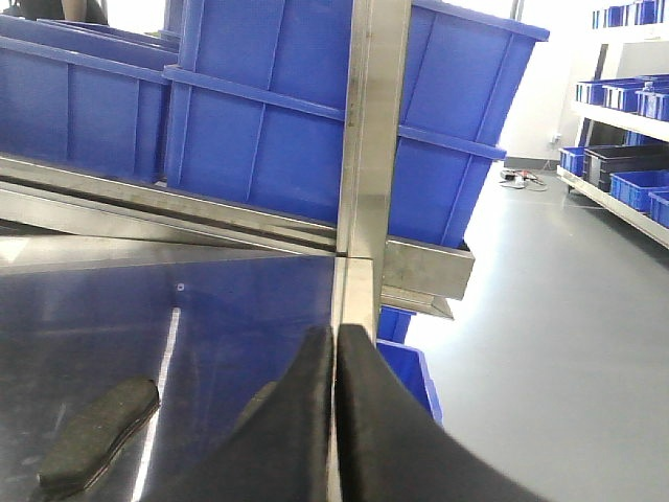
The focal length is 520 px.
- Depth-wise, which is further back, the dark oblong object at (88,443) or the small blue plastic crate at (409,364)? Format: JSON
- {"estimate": "small blue plastic crate"}
